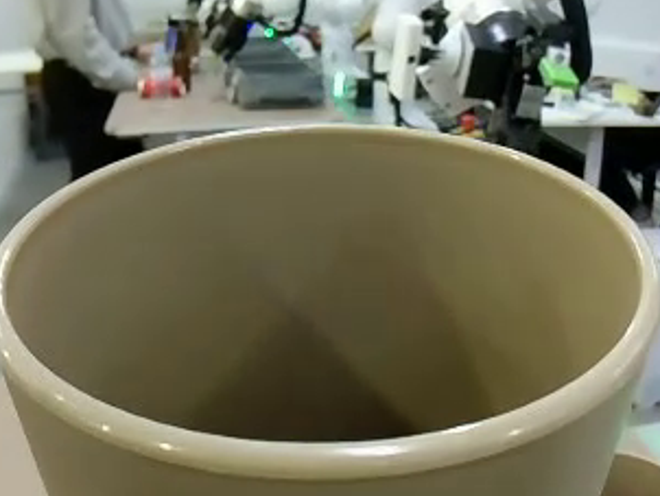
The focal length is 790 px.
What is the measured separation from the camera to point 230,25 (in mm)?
2059

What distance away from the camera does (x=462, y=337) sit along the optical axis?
0.419 ft

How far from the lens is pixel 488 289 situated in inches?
4.78

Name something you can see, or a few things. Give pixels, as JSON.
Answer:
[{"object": "cup", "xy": [315, 442]}]

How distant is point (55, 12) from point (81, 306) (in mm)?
2198

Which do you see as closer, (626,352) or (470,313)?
(626,352)

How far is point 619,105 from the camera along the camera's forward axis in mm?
2287

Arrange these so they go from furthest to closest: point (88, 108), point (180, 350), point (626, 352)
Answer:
point (88, 108) > point (180, 350) > point (626, 352)

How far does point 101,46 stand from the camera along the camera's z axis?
2166 millimetres

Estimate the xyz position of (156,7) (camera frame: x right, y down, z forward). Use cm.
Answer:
(-109.5, -153.8, 485.5)

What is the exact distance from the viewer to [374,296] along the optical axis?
0.431 ft

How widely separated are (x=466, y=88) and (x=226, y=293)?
60.3cm

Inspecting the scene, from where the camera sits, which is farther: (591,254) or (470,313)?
(470,313)

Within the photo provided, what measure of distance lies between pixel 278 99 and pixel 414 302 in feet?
6.526

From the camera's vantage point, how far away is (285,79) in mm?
2072

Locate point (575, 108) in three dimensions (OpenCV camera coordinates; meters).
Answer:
(0.716, -0.405, 2.225)

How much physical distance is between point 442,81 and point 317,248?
0.624 metres

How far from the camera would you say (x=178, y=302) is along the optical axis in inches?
4.75
